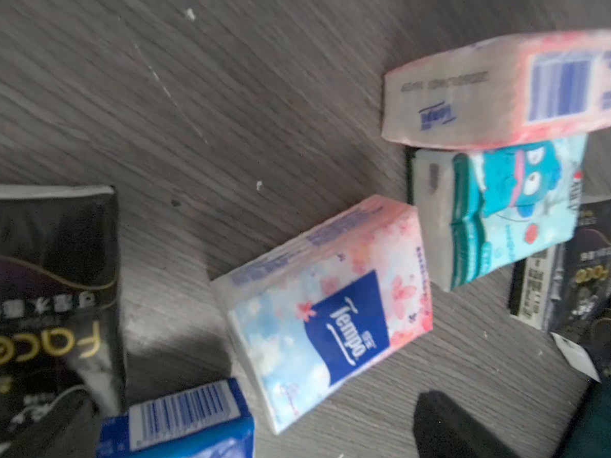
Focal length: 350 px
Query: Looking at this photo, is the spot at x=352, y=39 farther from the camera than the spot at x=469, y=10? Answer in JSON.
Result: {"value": false}
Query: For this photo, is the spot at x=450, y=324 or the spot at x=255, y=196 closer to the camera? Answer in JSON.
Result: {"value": "spot at x=255, y=196"}
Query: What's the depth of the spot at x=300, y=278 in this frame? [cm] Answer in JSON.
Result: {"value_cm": 11}
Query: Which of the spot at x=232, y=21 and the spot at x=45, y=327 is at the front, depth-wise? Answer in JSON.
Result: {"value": "spot at x=45, y=327"}
